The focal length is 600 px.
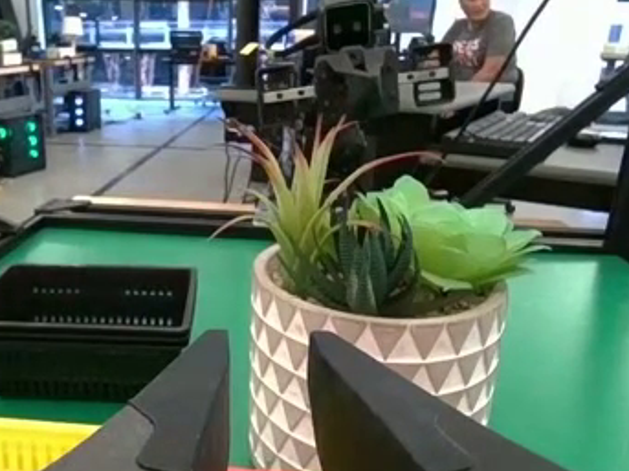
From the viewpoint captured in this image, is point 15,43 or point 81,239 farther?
point 15,43

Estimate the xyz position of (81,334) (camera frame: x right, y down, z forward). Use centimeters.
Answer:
(-15.2, 6.5, 36.6)

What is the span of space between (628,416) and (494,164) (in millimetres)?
620

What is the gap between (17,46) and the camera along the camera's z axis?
4.736m

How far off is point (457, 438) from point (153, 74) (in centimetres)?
562.9

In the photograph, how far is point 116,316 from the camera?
460 millimetres

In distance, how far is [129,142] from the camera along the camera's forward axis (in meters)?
5.331

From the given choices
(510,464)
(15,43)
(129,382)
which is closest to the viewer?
(510,464)

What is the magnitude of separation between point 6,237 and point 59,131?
5.316 meters

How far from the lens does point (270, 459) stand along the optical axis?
31.5cm

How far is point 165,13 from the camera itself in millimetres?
5191

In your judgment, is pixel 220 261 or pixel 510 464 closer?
pixel 510 464

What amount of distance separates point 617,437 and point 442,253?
0.736 ft

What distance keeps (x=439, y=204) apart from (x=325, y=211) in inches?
2.85

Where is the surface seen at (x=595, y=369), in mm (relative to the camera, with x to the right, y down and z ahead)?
(216, 106, 502)

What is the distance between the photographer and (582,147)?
43.43 inches

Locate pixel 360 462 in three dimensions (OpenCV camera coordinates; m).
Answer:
(0.006, 0.030, 0.079)

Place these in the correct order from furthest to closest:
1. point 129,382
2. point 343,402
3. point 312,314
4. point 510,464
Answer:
point 129,382
point 312,314
point 343,402
point 510,464

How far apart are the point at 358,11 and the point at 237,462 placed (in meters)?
0.430

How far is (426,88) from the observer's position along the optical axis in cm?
60.0

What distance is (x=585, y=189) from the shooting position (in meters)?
0.960

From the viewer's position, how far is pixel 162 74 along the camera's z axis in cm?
531.2
